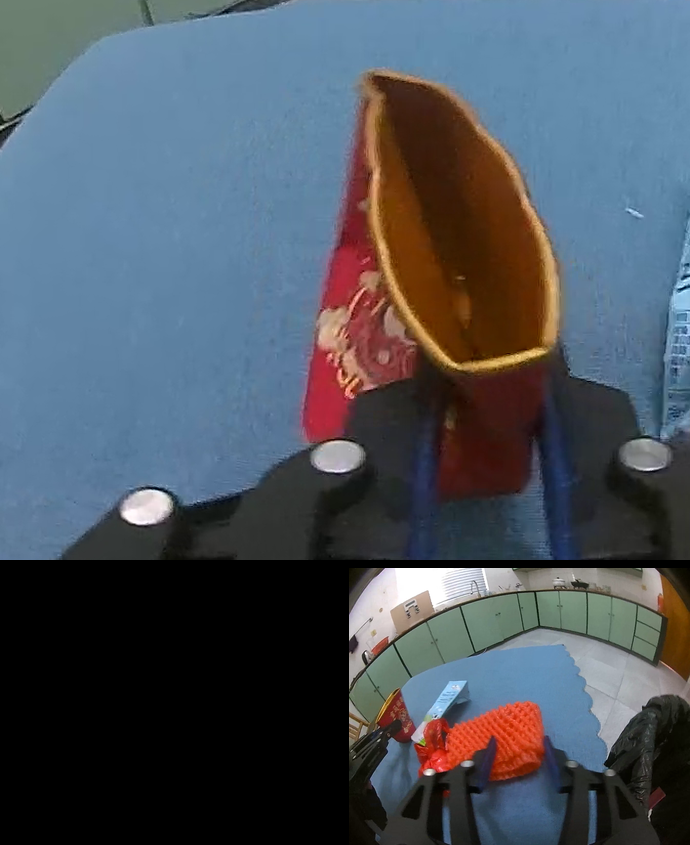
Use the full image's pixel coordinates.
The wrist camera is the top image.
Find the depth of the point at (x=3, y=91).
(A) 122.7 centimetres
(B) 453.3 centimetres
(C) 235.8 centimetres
(A) 122.7 centimetres
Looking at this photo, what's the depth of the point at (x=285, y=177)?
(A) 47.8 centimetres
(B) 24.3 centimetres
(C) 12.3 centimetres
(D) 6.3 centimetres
(B) 24.3 centimetres
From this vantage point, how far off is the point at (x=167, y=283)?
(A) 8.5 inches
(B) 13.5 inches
(A) 8.5 inches
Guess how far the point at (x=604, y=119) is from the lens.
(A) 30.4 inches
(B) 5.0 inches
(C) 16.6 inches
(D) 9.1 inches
(D) 9.1 inches
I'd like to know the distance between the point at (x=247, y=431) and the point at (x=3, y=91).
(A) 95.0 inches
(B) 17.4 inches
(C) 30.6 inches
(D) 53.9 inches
(D) 53.9 inches
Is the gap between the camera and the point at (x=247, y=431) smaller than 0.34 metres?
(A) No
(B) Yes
(B) Yes
